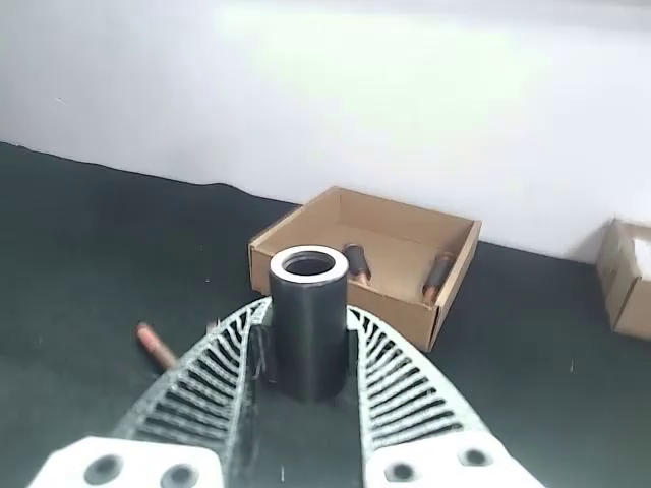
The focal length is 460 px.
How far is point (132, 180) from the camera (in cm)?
63.6
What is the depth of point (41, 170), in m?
0.63
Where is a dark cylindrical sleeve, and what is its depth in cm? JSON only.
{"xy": [308, 305], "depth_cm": 11.3}
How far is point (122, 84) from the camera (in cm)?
55.9
